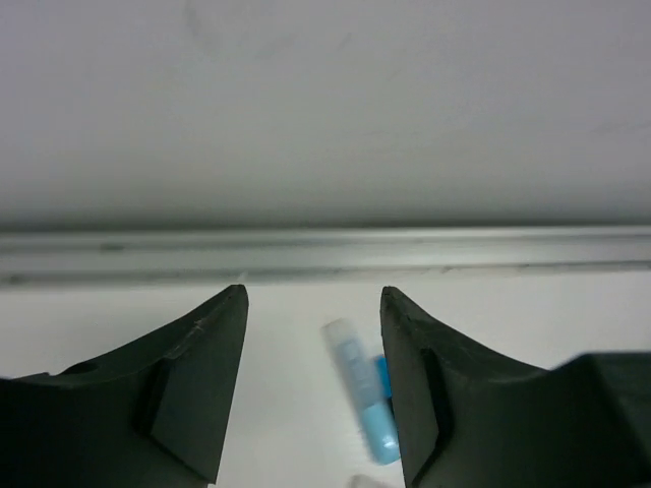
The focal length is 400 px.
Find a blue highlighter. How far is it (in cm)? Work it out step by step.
Pixel: (358, 371)
Opposite edges: (337, 321), (393, 460)
Apparent size = √((393 − 337)² + (460 − 321)²) = 150 px
Real size ≈ 12.3 cm
Depth = focal length × real size / apparent size = 400 × 12.3 / 150 = 32.8 cm
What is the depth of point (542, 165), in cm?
33.6
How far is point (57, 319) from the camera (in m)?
0.348
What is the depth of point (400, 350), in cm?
11.1
